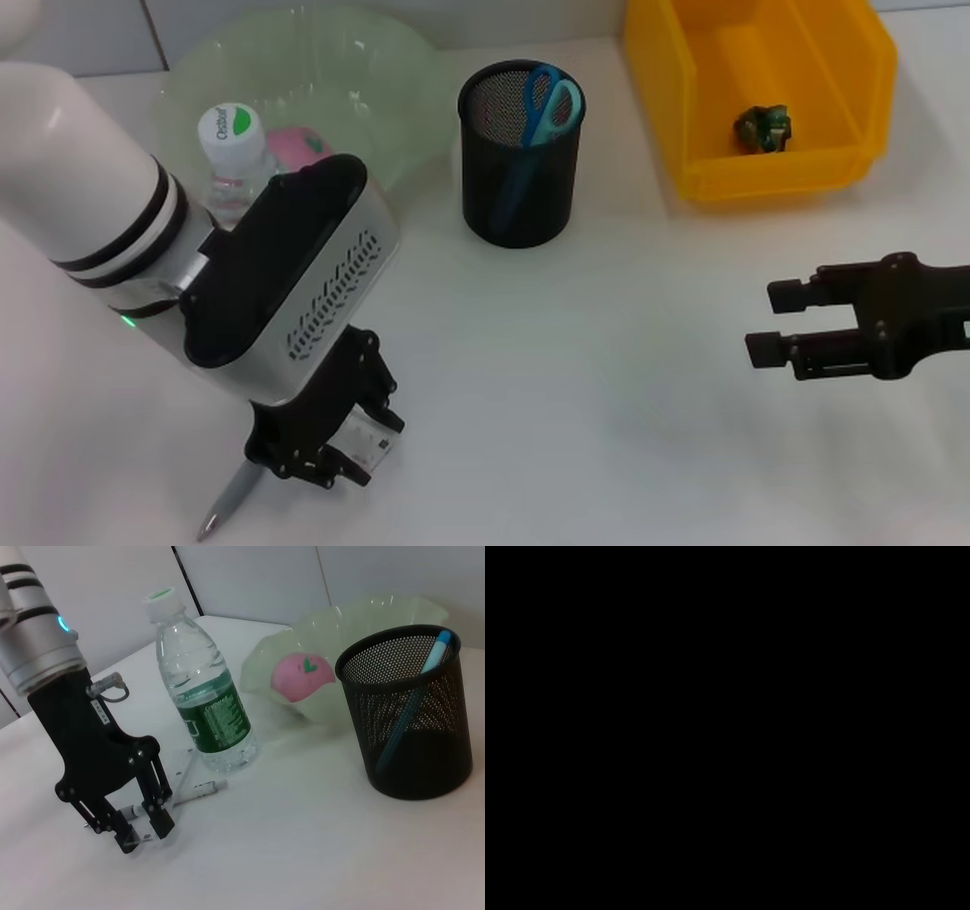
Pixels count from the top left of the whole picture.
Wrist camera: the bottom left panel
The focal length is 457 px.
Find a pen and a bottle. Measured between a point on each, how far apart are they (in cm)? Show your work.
Pen: pixel (198, 789), depth ≈ 43.6 cm
Bottle: pixel (205, 697), depth ≈ 40.9 cm
Gap in the image plane ≈ 8.6 cm
Depth gap = 43.6 - 40.9 = 2.7 cm
Distance = √(gap in the image plane² + depth gap²) = √(8.6² + 2.7²) = 9.0 cm
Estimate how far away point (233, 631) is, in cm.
81.5
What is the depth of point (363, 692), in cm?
30.9
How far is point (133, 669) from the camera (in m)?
0.826
